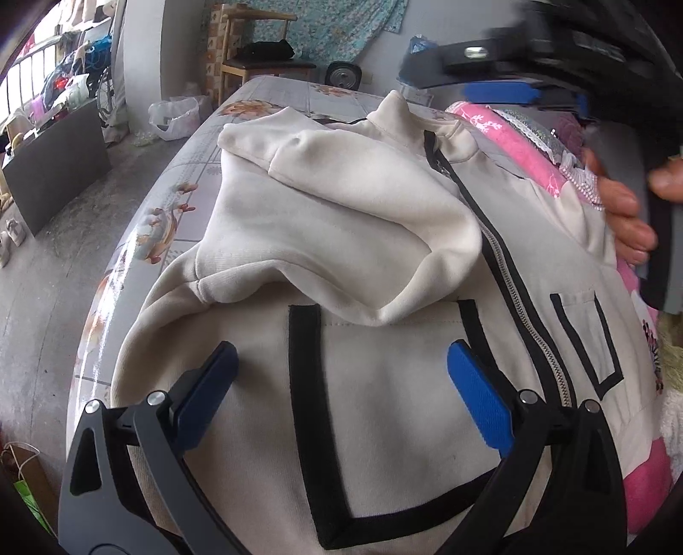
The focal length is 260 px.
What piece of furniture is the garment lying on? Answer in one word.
Table

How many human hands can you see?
I can see one hand, at the right edge of the picture.

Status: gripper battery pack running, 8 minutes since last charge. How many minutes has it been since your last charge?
8 minutes

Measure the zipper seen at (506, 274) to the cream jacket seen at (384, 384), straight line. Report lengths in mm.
154 mm

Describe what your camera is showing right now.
A cream zip-up jacket with black trim lies partly folded on a shiny, flower-patterned table, with black and blue gripper jaws in front and a hand holding a black device at the right.

